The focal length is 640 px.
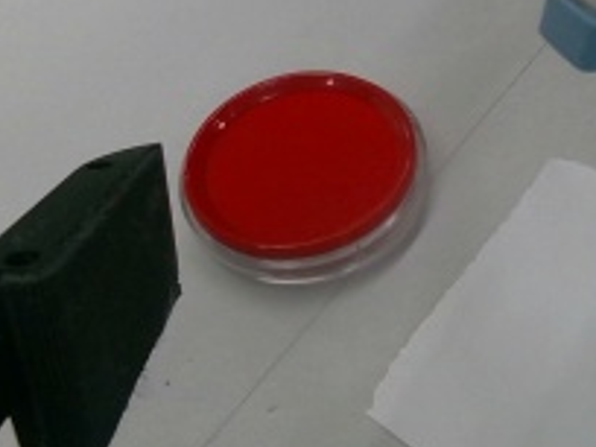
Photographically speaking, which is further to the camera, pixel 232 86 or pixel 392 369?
pixel 232 86

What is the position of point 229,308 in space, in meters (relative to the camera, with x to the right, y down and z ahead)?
(-0.020, 0.026, 0.195)

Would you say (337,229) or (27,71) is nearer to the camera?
(337,229)

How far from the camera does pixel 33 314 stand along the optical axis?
0.069 meters

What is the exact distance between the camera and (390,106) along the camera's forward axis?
209 millimetres

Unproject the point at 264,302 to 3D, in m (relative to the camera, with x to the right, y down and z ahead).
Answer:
(-0.010, 0.024, 0.193)

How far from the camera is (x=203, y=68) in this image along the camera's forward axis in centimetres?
26.3

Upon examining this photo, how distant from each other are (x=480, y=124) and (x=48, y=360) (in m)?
0.179

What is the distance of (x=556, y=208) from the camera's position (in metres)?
0.190

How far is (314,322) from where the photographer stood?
0.608 ft

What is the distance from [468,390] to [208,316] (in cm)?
8.0

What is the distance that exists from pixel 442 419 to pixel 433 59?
5.48 inches

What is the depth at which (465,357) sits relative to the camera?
6.65 inches

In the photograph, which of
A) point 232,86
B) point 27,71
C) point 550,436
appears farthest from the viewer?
point 27,71

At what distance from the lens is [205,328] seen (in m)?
0.192

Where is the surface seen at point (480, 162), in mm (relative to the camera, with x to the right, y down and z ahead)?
(61, -20, 207)

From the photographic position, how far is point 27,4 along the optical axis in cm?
31.7

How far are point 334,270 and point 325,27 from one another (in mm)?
120

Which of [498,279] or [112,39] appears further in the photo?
[112,39]

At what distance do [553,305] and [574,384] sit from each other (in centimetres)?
2.4

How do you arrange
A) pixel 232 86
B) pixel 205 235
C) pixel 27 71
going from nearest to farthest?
1. pixel 205 235
2. pixel 232 86
3. pixel 27 71

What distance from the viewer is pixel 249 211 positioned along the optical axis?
19.8 centimetres

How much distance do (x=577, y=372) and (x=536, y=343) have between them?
1.3 cm
